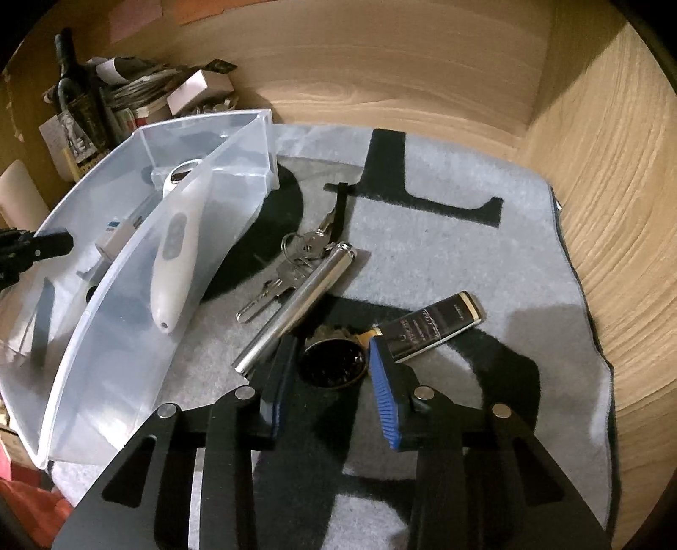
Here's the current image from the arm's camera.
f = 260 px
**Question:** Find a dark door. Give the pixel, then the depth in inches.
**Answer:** I don't see the dark door anywhere in the frame.

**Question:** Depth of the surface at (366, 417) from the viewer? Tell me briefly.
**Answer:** Maybe 4.6 inches.

